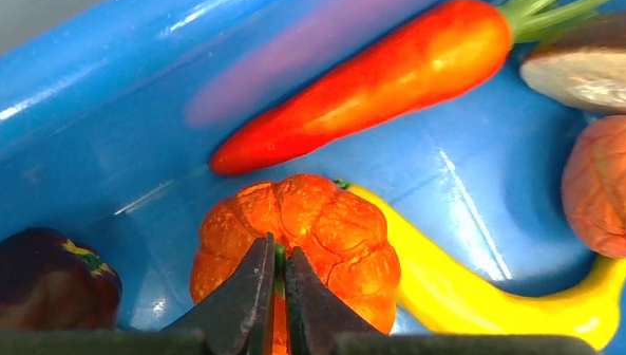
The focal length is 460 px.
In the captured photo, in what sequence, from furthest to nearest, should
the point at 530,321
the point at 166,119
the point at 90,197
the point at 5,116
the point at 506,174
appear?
the point at 506,174 > the point at 530,321 > the point at 90,197 > the point at 166,119 > the point at 5,116

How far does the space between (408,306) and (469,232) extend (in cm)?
5.7

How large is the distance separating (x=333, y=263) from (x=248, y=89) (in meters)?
0.069

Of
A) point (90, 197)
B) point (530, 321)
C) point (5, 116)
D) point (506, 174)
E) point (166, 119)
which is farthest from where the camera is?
point (506, 174)

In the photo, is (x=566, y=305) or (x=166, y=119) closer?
(x=166, y=119)

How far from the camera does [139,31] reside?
9.2 cm

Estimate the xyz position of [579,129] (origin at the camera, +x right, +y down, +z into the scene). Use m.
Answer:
(0.141, -0.025, 0.251)

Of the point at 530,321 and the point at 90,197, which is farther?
the point at 530,321

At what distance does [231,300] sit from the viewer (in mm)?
94

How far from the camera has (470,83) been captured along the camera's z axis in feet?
0.679

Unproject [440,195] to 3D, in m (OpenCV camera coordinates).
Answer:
(0.065, 0.010, 0.237)

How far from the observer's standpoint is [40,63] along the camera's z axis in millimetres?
88

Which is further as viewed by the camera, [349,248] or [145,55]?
[349,248]

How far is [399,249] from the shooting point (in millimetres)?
203

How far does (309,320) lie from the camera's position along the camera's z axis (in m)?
0.084

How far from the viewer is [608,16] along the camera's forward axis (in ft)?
0.635

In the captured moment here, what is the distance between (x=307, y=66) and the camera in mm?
184

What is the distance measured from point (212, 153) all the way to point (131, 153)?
0.187 feet

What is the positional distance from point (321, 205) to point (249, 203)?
25 millimetres

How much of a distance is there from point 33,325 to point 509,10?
22.7 centimetres

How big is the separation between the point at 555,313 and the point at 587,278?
33mm

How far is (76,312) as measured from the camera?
5.89 inches

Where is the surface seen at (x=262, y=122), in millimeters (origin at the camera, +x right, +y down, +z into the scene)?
(-22, -24, 200)
